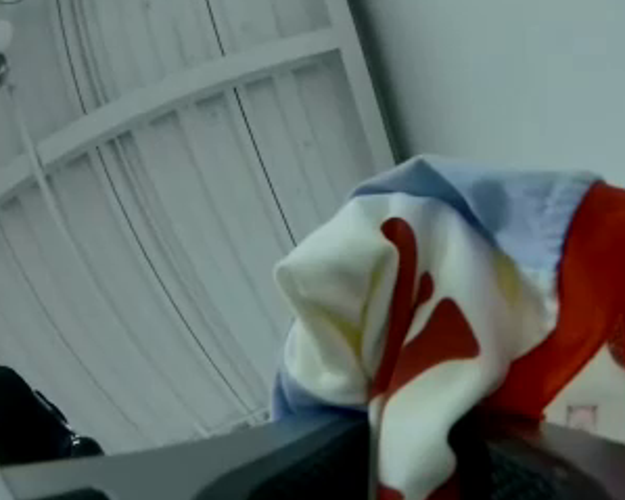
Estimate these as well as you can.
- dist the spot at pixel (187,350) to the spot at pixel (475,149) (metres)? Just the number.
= 1.589
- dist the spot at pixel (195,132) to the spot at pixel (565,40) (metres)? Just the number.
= 1.360
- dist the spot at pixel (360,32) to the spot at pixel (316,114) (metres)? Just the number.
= 0.457
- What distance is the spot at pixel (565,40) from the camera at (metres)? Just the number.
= 0.414
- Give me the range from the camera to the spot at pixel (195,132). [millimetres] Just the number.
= 1347
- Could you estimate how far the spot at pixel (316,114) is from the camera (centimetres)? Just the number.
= 138.8
